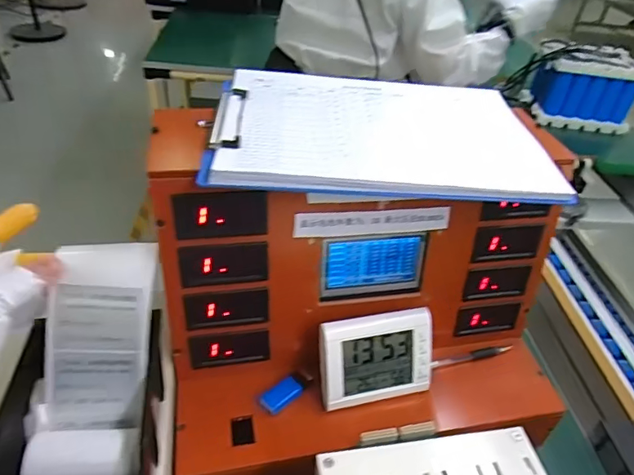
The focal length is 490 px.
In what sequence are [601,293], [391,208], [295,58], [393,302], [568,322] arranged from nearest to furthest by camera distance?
[391,208]
[393,302]
[568,322]
[295,58]
[601,293]

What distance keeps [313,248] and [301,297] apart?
56 millimetres

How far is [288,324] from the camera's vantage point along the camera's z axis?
49.7 centimetres

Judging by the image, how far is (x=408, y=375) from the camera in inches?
19.45

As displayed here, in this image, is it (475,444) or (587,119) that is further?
(587,119)

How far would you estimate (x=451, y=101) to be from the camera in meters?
0.534

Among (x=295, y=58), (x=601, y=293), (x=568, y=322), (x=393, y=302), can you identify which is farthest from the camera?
(x=601, y=293)

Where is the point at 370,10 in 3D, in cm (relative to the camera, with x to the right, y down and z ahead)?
(11.6, -48.9, 106.2)

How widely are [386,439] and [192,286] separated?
229mm

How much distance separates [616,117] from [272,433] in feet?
3.779

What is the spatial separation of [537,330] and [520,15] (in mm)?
701

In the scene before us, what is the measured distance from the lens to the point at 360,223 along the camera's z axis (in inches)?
18.04

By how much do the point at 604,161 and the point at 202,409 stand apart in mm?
1192

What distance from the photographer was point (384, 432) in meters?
0.453

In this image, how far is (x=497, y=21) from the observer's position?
107.6 centimetres

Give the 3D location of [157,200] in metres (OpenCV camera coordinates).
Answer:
(-0.132, -0.031, 0.414)

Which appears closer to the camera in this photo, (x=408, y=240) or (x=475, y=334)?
(x=408, y=240)

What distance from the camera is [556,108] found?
3.942ft

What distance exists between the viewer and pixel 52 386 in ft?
1.248

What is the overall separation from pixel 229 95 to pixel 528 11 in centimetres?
85.2

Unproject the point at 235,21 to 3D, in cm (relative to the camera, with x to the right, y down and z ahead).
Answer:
(-31.0, -82.5, 190.8)

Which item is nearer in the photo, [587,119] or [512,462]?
[512,462]

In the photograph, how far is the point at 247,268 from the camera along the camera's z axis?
459 mm
